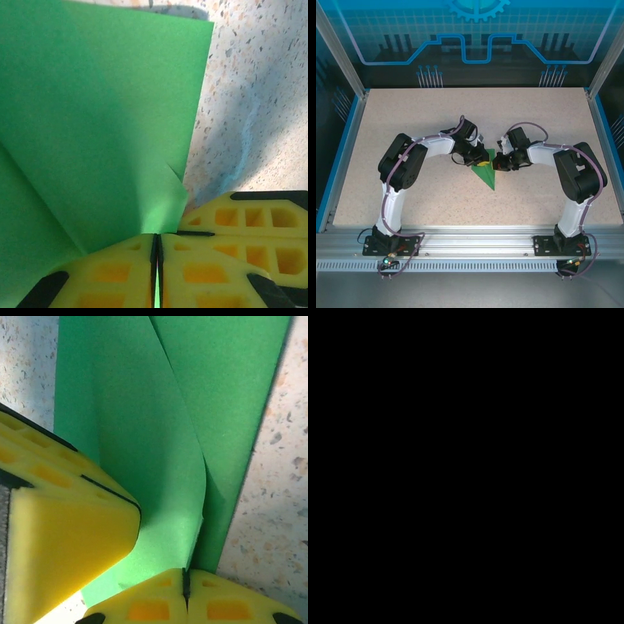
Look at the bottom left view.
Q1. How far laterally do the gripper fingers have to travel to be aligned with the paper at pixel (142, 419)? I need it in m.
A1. 0.016 to the left

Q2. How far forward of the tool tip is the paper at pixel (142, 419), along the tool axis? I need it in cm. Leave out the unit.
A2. 2.3

